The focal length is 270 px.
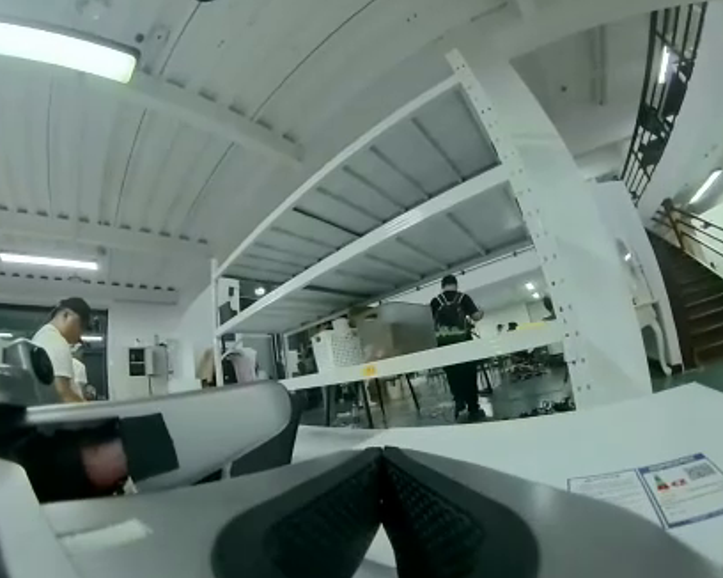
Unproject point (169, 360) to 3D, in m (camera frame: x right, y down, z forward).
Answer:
(-3.153, 1.085, 3.821)

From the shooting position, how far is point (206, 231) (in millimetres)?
3046

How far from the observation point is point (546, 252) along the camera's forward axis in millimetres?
524

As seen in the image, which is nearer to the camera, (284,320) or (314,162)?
(284,320)

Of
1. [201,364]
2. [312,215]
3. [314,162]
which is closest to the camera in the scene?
[312,215]

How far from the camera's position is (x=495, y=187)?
0.635m

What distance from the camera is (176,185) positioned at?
2244 millimetres

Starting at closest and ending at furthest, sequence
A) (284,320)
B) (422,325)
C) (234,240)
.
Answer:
(422,325)
(284,320)
(234,240)

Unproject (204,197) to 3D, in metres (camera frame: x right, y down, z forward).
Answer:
(-1.580, -0.934, 2.504)

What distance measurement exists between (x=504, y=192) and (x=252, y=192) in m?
2.517

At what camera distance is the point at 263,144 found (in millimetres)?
1865

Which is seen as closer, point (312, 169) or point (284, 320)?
point (284, 320)

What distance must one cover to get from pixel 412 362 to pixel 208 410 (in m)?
0.695

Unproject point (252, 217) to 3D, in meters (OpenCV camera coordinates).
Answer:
(-1.171, -0.779, 2.800)

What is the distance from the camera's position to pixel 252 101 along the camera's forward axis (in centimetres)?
168.1

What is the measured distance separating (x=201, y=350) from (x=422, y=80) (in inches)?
193.04

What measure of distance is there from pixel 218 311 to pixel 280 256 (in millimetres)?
615

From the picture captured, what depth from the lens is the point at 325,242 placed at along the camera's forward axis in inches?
67.62

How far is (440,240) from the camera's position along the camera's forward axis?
3.246 ft

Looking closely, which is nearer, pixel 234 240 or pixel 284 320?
pixel 284 320

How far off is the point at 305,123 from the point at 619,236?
323.1 cm

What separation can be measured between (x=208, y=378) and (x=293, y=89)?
4365 mm

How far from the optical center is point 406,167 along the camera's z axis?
1164 millimetres
